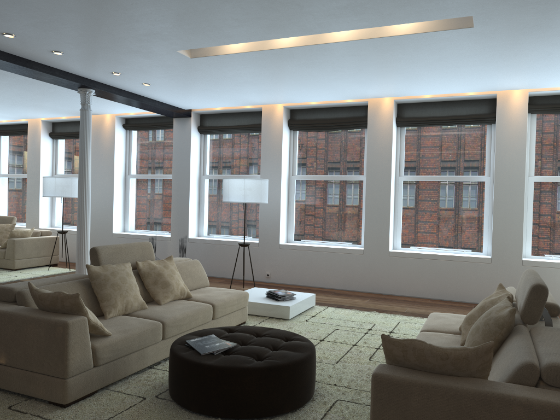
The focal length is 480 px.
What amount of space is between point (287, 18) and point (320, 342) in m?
3.03

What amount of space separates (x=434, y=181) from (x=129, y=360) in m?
5.47

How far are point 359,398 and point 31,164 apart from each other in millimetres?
9575

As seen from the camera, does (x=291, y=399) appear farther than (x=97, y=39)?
No

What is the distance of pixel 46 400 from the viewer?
3.17 meters

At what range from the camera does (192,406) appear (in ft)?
10.1

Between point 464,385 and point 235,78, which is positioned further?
point 235,78

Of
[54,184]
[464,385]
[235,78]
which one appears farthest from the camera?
[54,184]

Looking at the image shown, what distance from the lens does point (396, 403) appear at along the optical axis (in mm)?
2266

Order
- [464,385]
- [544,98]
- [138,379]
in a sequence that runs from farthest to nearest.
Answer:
[544,98], [138,379], [464,385]

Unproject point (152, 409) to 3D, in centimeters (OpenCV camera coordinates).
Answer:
(-83, 129, 315)

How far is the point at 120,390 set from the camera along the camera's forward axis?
3.45 metres

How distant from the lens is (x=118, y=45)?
514cm

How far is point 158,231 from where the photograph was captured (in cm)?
955

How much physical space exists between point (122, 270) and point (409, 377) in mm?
2858

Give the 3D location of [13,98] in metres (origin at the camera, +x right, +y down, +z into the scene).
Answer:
(-4.47, -1.87, 8.15)

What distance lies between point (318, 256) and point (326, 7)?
4642mm

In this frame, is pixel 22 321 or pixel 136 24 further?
pixel 136 24

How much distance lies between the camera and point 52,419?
9.78 ft

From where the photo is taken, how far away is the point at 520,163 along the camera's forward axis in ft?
22.1

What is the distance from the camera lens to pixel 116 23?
14.7 feet

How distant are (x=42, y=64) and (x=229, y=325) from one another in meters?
3.92

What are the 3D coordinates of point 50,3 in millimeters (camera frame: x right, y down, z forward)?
(-1924, -1727, 4058)
